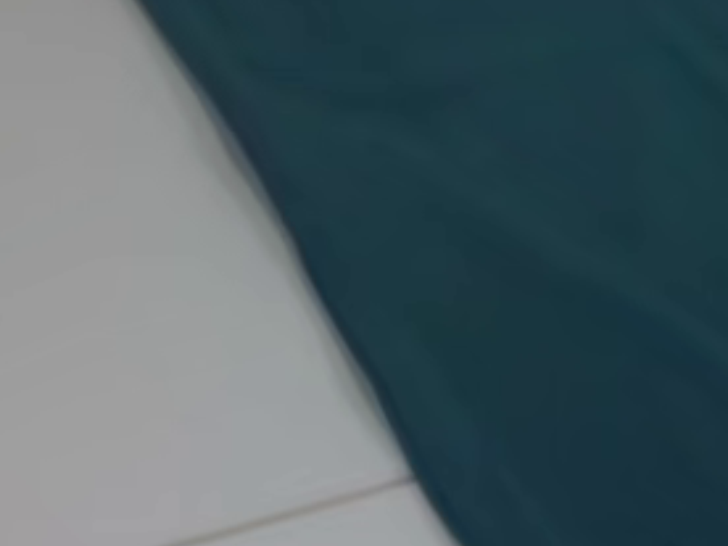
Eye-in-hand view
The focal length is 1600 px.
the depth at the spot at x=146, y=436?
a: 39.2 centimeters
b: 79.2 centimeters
a

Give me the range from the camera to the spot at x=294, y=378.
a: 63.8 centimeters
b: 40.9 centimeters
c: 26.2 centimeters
b

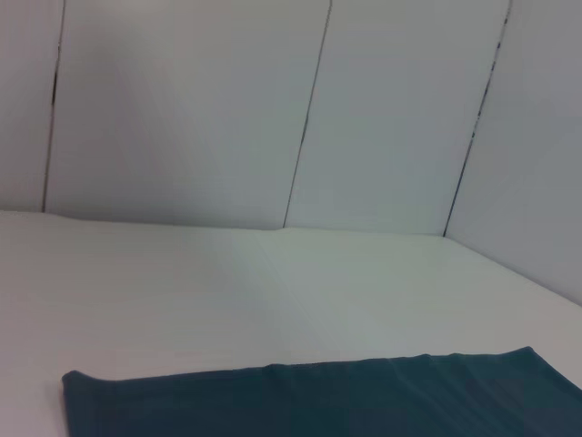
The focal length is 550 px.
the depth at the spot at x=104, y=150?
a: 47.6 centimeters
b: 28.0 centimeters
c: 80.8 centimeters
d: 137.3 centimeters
c

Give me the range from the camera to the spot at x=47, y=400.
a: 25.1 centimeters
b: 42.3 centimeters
b

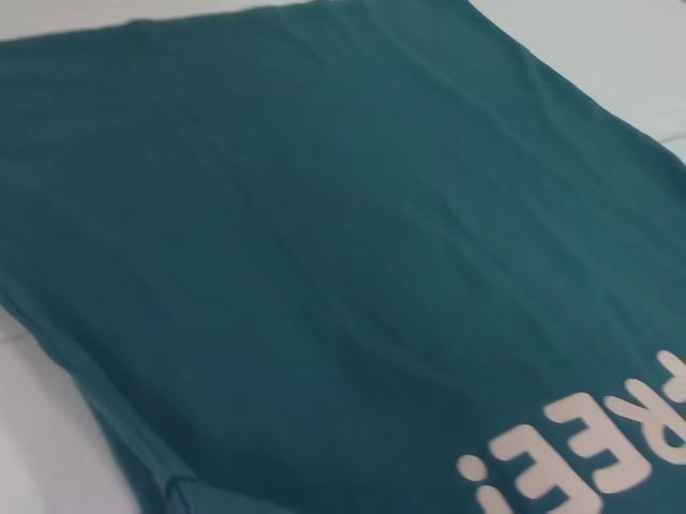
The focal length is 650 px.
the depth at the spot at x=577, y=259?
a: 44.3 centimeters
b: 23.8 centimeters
a

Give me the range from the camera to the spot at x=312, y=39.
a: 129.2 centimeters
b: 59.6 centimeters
b

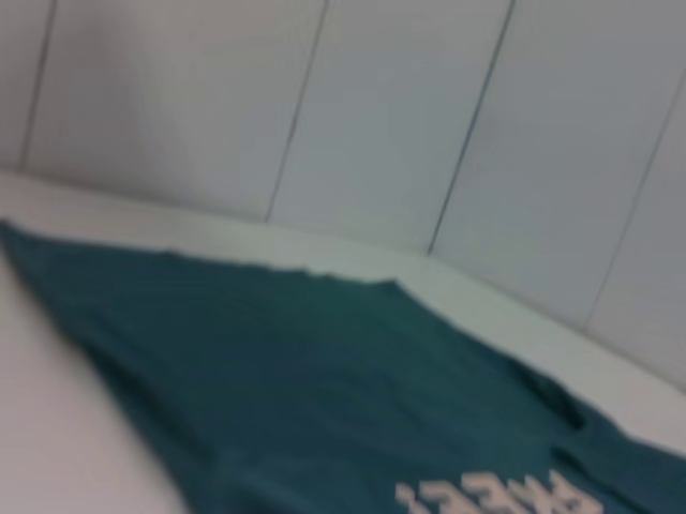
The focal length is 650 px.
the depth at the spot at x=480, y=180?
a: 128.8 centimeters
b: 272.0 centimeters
a

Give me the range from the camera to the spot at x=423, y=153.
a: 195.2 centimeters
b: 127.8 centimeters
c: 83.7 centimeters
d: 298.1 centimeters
b

